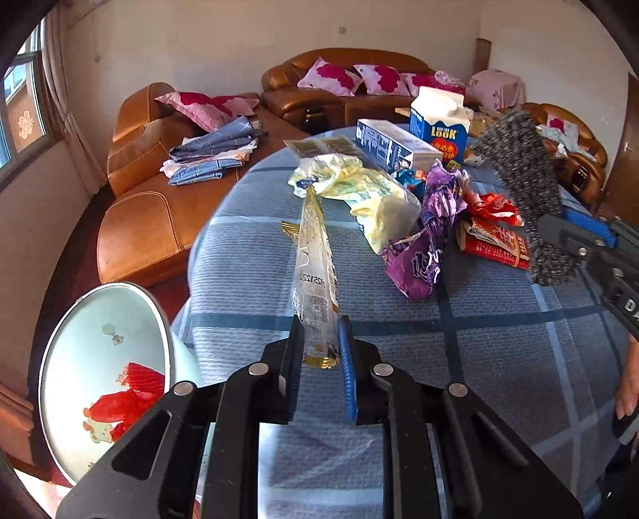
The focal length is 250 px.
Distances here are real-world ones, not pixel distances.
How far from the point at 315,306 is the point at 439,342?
0.086m

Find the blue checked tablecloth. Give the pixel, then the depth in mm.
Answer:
[499,359], 122 mm

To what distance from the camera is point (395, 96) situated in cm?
172.3

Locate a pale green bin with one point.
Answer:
[108, 371]

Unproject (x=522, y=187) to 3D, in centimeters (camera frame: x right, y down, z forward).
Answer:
(12.0, -4.5, 10.4)

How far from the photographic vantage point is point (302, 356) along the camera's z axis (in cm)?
9.3

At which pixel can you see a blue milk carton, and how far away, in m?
(439, 124), 0.257 m

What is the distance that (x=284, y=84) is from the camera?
1711 mm

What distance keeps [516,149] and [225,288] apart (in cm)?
20.8

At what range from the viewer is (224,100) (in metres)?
1.348

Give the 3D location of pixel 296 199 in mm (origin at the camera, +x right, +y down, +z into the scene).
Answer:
(-24, -62, 238)

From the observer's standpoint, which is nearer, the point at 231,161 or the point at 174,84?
the point at 231,161

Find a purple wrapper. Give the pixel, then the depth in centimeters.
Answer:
[427,236], 16.7 centimeters

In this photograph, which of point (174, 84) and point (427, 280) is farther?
point (174, 84)

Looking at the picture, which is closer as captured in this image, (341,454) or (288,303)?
(341,454)

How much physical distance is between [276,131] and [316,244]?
1108mm

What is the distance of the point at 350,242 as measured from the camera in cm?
20.0

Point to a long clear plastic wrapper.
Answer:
[314,272]

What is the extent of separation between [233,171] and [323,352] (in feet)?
2.643

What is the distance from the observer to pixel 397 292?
6.46 inches

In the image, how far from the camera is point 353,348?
0.296 feet

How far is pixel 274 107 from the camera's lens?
153.6 cm

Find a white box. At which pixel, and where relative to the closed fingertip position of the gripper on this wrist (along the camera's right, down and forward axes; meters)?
(391, 144), offset (0.086, -0.176, 0.131)
